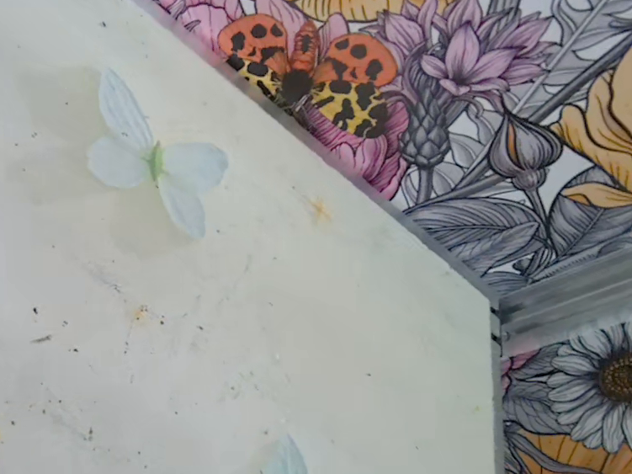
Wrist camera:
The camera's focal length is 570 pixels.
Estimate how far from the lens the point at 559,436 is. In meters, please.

That's 0.584 m.

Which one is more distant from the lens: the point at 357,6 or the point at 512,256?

Looks like the point at 512,256.

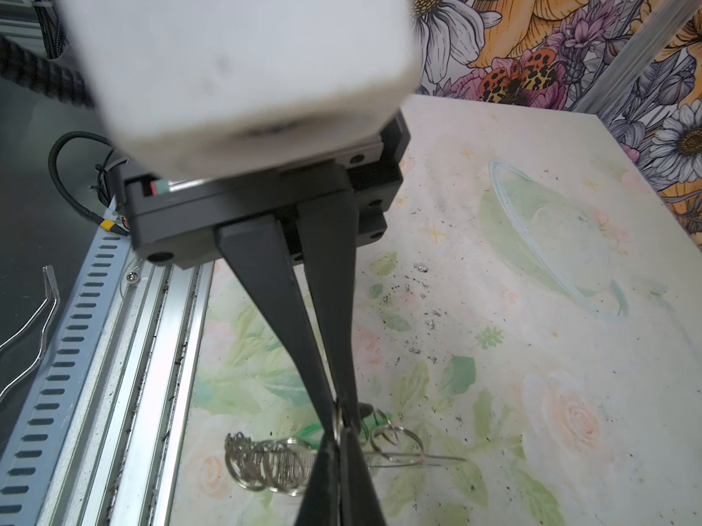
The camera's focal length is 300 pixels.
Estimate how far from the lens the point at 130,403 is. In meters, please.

That's 0.245 m.

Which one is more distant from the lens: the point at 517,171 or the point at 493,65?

Looks like the point at 493,65.

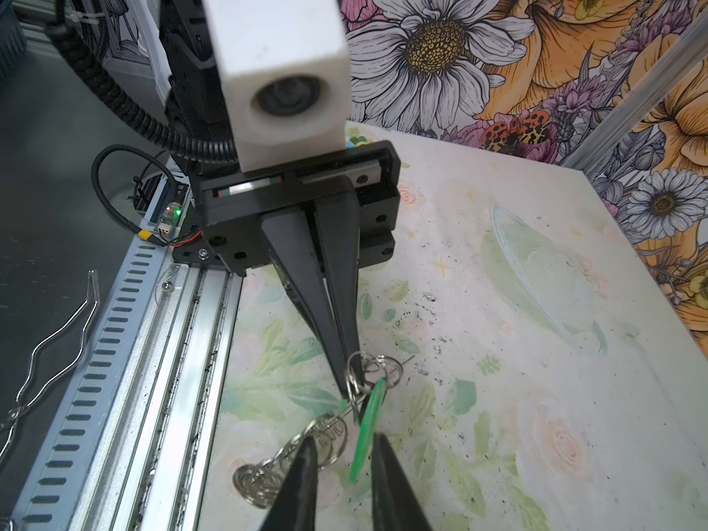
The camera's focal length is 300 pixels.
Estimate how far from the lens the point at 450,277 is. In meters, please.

That's 0.437 m.

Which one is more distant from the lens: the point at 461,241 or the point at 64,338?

Looks like the point at 461,241.

